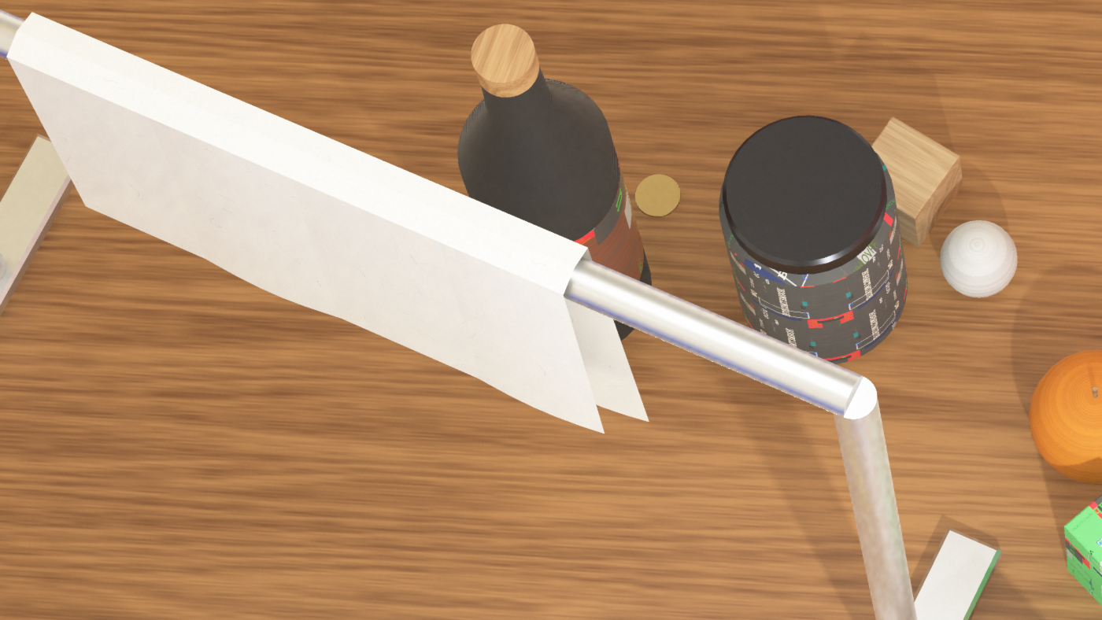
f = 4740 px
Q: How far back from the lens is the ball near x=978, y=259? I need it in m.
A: 2.43
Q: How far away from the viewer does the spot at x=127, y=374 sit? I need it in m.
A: 2.50
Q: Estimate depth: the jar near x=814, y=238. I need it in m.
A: 2.33
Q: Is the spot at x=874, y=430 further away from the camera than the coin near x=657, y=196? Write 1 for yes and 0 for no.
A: 0
